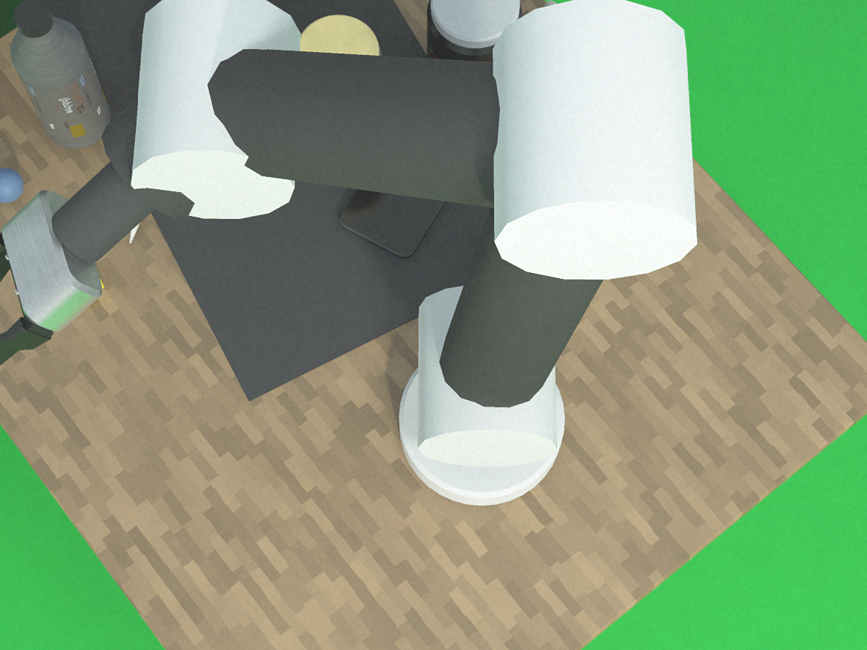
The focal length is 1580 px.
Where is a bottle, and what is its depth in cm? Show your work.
Position in the image: (58, 76)
Edge pixels: (23, 86), (90, 59)
Span in the image = sqrt((90 - 23)^2 + (86 - 59)^2) = 72 px
True span: about 6.2 cm
Depth = focal length * true span / span in the image = 1580 * 6.2 / 72 = 136.1 cm
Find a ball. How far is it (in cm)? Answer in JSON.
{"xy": [10, 185], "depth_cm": 143.9}
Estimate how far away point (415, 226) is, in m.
1.45
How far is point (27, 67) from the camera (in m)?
1.35
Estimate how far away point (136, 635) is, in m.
2.16
